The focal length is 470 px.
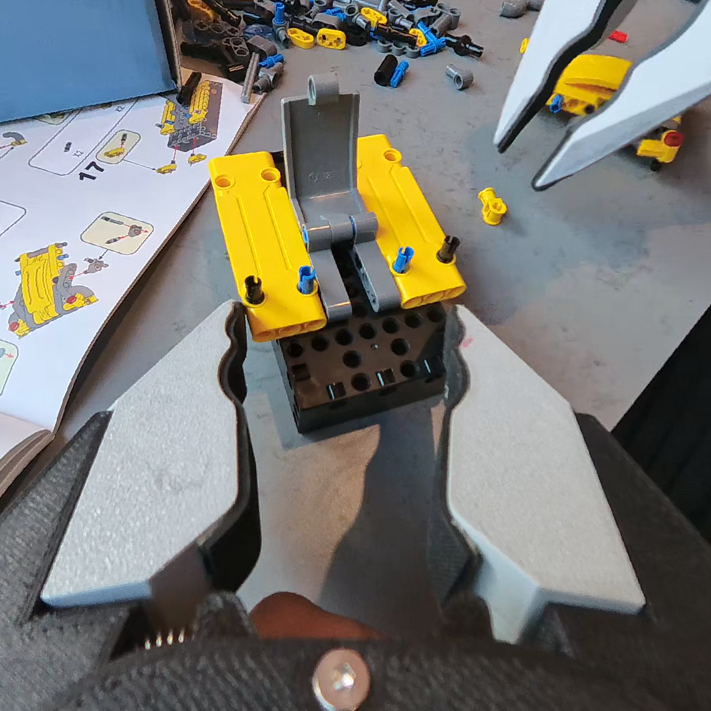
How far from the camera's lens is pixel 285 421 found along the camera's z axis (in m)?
0.161

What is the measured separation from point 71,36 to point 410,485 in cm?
21.4

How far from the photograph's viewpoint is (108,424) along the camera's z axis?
0.087 metres

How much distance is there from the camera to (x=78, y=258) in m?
0.169

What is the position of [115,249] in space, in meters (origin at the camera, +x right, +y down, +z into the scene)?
(-0.089, -0.039, 0.173)

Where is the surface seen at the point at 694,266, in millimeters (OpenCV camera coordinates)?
(153, -40, 217)

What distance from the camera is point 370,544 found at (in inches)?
5.79

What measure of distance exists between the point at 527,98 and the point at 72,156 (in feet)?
0.619

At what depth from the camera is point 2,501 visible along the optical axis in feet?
0.458

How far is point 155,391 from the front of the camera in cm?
9.6

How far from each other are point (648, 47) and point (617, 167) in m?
0.120

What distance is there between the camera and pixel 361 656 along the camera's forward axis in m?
0.052

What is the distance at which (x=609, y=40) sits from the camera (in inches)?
11.55

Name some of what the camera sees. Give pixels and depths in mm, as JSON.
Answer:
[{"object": "black holed block", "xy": [357, 361], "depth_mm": 151}, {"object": "connector", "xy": [492, 205], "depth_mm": 208}]

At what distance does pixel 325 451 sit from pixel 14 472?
92 mm
